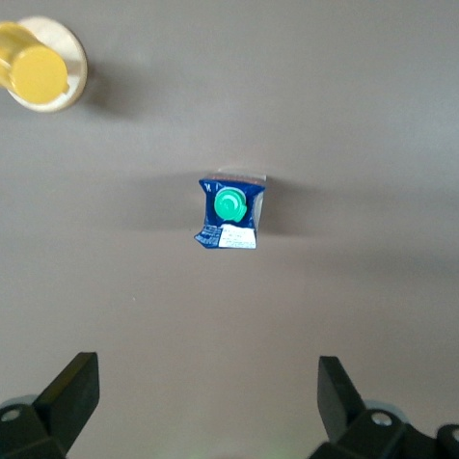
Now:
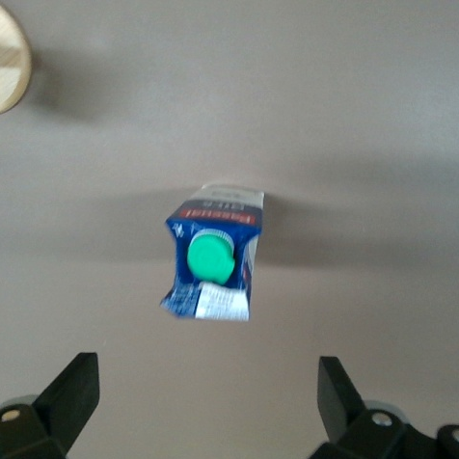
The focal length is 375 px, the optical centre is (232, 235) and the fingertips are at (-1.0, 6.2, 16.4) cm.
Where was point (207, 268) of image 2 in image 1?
[227, 213]
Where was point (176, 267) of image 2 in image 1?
[206, 212]
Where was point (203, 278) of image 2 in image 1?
[225, 219]
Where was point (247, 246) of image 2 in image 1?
[255, 198]
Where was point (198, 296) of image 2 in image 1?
[220, 233]
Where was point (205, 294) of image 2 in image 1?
[225, 231]
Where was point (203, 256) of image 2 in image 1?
[225, 204]
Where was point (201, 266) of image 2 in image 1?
[223, 211]
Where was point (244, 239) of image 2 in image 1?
[253, 193]
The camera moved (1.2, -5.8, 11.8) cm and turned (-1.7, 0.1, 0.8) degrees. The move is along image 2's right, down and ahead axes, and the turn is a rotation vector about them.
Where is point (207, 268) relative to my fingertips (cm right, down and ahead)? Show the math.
Match in image 1: (227, 213)
Lens distortion: small
Corrected for the turn = (227, 213) rotated by (1.7, -0.1, -0.8) degrees = (226, 202)
Shift in y = 202 - 268 = -66 px
Pixels from centre = 202 - 235 = -33 px
Depth = (focal length * move down - pixels from centre * move ahead) / shift = (375 * (-5.8) - (-33) * 11.8) / (-66) = (-2175 - (-389.4)) / (-66) = -1785.6 / (-66) = 27.1 cm
Right of the camera = (x - centre x) * depth / focal length = (207 - 232) * 27.1 / 375 = -1.8 cm
Down from the camera = (y - centre y) * depth / focal length = (268 - 235) * 27.1 / 375 = 2.4 cm
Offset = (right, down, depth) - fingertips = (-1.8, 2.4, 27.1) - (-1.0, 6.2, 16.4) = (-0.8, -3.8, 10.7) cm
Would closing now pinch that exact spot? no
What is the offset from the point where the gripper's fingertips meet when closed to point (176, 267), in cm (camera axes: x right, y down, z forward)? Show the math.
Match in image 1: (206, 212)
Lens distortion: small
Corrected for the turn = (206, 212) rotated by (1.7, -0.1, -0.8) degrees = (205, 201)
Shift in y = 201 - 267 = -66 px
Pixels from centre = 201 - 235 = -34 px
Depth = (focal length * move down - pixels from centre * move ahead) / shift = (375 * (-5.8) - (-34) * 11.8) / (-66) = (-2175 - (-401.2)) / (-66) = -1773.8 / (-66) = 26.9 cm
Right of the camera = (x - centre x) * depth / focal length = (176 - 232) * 26.9 / 375 = -4.0 cm
Down from the camera = (y - centre y) * depth / focal length = (267 - 235) * 26.9 / 375 = 2.3 cm
Offset = (right, down, depth) - fingertips = (-4.0, 2.3, 26.9) - (-1.0, 6.2, 16.4) = (-3.0, -3.9, 10.5) cm
Would closing now pinch that exact spot? no
